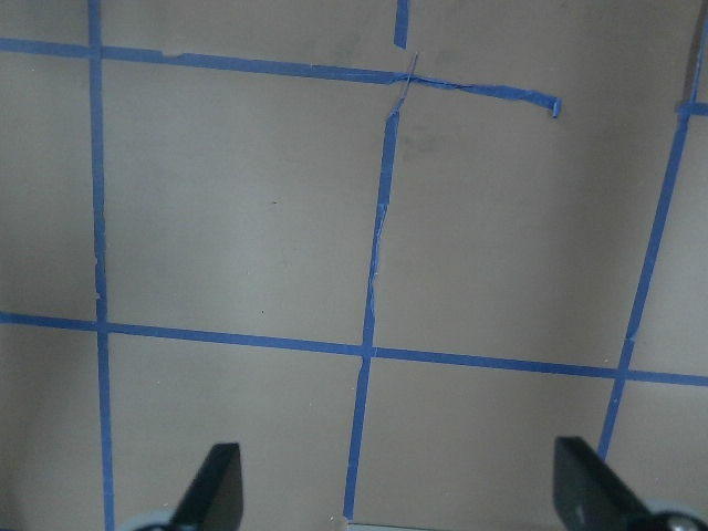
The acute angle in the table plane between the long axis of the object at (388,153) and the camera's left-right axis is 85°.
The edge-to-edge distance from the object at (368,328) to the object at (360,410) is 1.0 centimeters.
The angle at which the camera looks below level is 75°.
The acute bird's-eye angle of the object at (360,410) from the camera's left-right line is 84°.
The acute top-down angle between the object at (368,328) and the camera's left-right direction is 85°.
